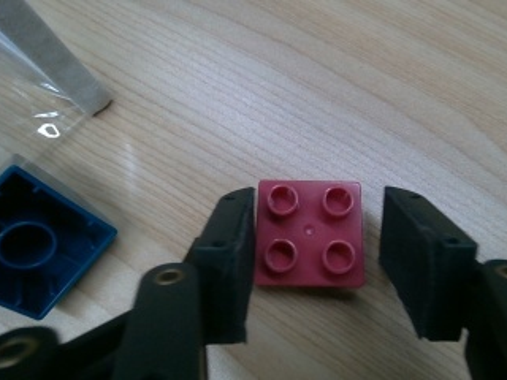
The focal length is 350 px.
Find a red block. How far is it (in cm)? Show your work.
Location: (309, 255)
Edges: (309, 286), (312, 181)
Apparent size = √((312 − 309)² + (286 − 181)²) = 105 px
Real size ≈ 2.8 cm
Depth = focal length × real size ÷ apparent size = 350 × 2.8 ÷ 105 = 9.3 cm
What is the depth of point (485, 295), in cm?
6.2
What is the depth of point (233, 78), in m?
0.129
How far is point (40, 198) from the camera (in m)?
0.092
